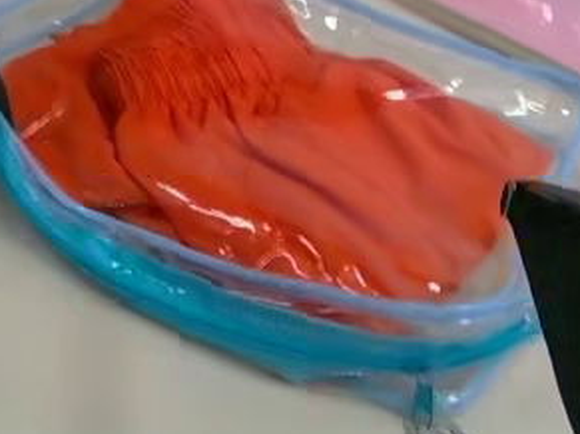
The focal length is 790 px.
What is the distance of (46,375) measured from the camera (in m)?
0.23

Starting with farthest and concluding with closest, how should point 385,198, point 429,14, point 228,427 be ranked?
point 429,14 > point 385,198 > point 228,427

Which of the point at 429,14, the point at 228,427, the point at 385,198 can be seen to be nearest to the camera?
the point at 228,427

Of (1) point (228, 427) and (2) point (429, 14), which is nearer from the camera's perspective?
(1) point (228, 427)

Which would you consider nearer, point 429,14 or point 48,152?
point 48,152

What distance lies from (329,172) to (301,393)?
94 mm

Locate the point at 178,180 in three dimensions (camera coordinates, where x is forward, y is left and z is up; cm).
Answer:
(27.5, 3.9, 1.3)

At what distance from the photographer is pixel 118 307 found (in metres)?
0.25

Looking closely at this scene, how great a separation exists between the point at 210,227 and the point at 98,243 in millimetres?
38

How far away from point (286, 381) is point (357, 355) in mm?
23

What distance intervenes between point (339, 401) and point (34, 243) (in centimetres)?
11.0

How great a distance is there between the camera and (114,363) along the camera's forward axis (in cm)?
23.4

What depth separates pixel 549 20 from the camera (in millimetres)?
534

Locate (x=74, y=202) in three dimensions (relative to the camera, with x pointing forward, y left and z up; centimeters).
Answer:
(25.8, 7.2, 0.5)

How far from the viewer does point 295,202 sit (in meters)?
0.29

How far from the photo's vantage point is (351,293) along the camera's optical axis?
0.26 m

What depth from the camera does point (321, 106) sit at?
339 millimetres

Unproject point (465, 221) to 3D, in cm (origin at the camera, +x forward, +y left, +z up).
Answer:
(31.3, -6.5, -0.1)

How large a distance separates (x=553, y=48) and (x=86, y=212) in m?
0.35

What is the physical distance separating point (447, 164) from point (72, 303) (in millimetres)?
170

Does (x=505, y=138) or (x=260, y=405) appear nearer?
(x=260, y=405)

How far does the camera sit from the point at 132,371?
0.23 metres

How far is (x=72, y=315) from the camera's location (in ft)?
0.79
